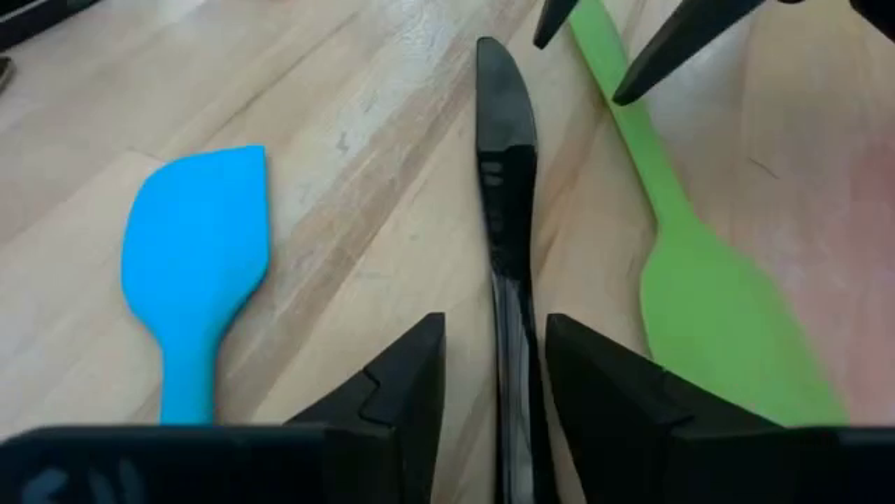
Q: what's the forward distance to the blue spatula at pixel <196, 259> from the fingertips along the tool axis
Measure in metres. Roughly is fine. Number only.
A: 0.01
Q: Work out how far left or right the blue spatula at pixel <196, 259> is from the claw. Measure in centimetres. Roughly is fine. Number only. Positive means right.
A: -7
